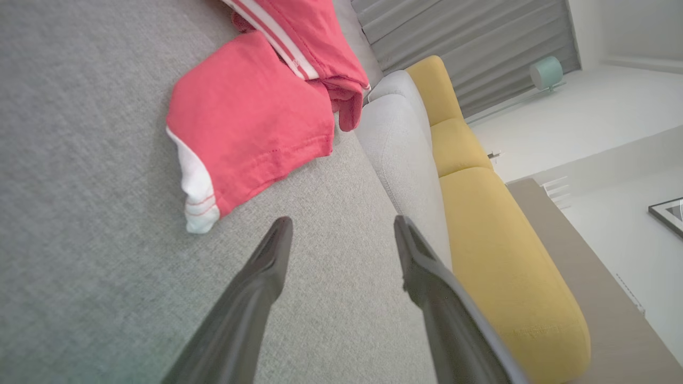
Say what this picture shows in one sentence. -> A gripper reaches over a grey sofa where a red garment with white trim is lying.
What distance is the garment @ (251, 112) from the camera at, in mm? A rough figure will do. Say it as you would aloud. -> One hundred forty-six millimetres
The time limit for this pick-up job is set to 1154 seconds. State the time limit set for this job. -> 1154 seconds
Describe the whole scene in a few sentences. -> The view is tilted, with two dark gripper fingers above a grey fabric sofa seat and a crumpled red and white garment lying on it. Grey and yellow cushions line the back of the sofa. Beyond them are pale walls, grey curtains or blinds, and part of a framed picture.
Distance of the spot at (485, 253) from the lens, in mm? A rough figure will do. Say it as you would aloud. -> Nine hundred eighty-six millimetres
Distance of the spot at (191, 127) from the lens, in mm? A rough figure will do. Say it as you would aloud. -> One hundred eighteen millimetres
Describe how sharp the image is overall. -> Slightly soft and hazy
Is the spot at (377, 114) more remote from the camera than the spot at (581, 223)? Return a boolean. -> False
